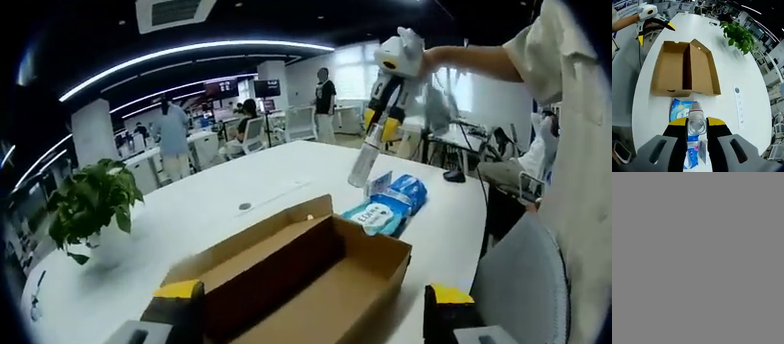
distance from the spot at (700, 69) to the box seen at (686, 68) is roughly 8 cm
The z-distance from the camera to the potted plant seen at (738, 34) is 42 cm.
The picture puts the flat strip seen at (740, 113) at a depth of 39 cm.
